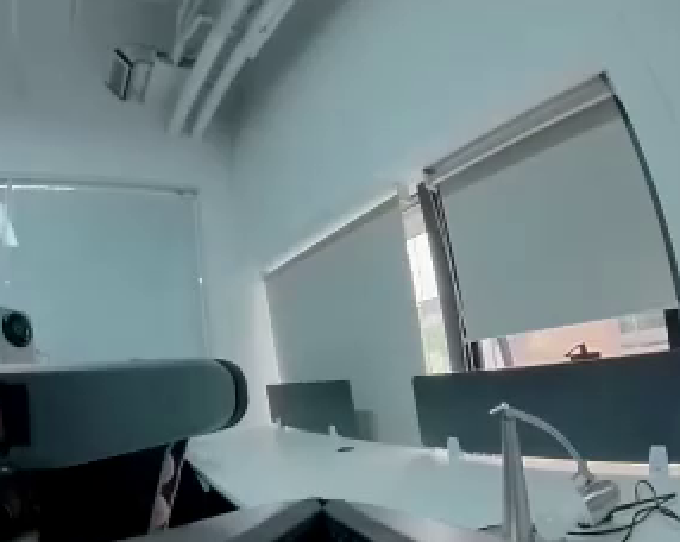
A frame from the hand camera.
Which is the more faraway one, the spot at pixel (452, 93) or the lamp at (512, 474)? the spot at pixel (452, 93)
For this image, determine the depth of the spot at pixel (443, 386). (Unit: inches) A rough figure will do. about 41 in
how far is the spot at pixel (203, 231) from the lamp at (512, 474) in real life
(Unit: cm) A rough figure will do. about 237 cm
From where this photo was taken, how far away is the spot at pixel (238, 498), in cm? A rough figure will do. about 87 cm
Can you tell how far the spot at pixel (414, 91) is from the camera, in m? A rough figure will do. about 1.36 m
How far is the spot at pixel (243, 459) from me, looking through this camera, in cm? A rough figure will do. about 128 cm
